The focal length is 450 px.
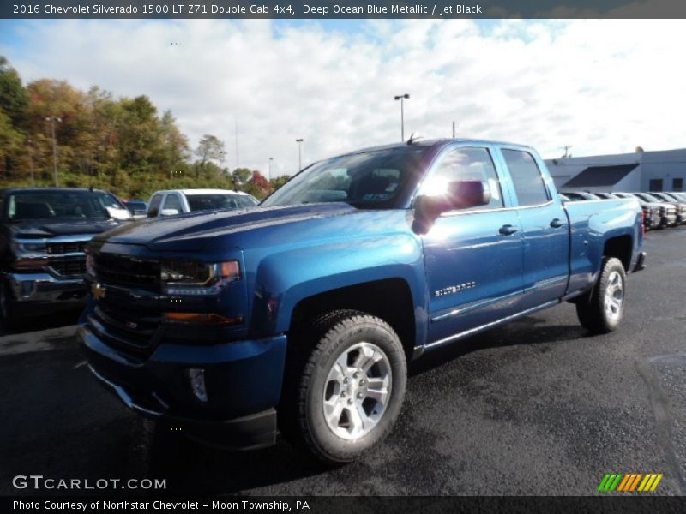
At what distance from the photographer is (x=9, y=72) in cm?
6197

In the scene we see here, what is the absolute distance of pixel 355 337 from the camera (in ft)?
7.91

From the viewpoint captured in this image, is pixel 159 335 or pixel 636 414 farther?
pixel 636 414

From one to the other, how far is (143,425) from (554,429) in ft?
8.85

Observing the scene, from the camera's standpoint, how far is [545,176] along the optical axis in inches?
167

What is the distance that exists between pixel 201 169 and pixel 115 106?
624 inches

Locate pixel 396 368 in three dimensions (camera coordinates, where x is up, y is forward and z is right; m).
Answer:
(-0.67, 2.66, 0.32)

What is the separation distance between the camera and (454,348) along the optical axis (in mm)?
4492

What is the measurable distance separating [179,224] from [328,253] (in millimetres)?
908

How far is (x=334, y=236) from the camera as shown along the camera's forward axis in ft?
7.91

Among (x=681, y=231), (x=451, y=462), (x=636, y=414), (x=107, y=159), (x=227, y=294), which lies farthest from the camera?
(x=107, y=159)

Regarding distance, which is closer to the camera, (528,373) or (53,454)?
(53,454)

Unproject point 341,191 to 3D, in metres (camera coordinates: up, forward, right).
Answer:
(0.49, 3.36, -0.01)

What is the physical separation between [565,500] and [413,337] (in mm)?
1146

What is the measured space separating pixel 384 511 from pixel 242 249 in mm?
1420

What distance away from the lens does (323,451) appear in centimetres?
232

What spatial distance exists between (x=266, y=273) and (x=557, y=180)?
6262 cm

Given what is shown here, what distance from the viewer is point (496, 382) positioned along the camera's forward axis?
3.60 meters

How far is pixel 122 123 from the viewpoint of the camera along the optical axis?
6862 cm

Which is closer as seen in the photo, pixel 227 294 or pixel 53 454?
pixel 227 294

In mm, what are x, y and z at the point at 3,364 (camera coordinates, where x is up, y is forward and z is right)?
(-1021, 4230, -3225)

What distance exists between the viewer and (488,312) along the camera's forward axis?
3322mm

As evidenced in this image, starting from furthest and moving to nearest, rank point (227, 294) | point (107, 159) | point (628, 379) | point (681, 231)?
point (107, 159), point (681, 231), point (628, 379), point (227, 294)
